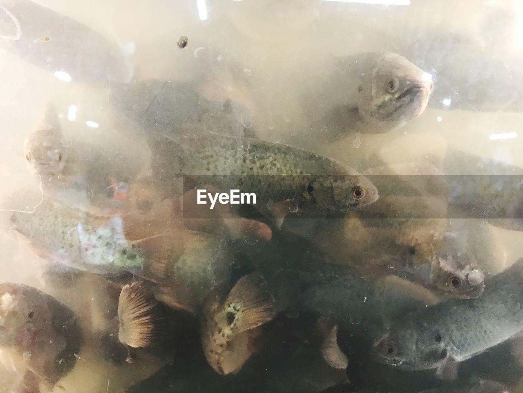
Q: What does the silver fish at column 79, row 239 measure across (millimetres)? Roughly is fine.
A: 39 mm
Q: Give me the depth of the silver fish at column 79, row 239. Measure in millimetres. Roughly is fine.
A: 309 mm
